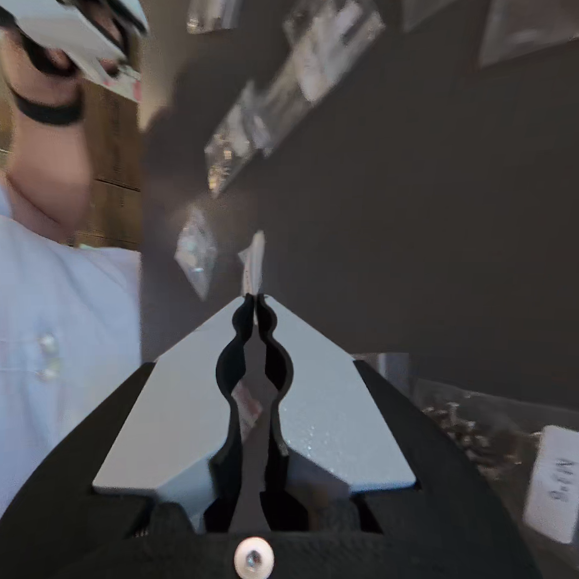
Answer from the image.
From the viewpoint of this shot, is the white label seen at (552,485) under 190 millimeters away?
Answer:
yes
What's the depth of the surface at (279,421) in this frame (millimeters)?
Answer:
74 millimeters
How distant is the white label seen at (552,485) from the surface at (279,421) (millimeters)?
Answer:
85 millimeters
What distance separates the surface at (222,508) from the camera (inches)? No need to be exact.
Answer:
7 inches
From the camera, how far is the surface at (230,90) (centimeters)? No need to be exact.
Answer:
23 centimeters
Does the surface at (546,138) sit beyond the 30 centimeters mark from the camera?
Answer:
no
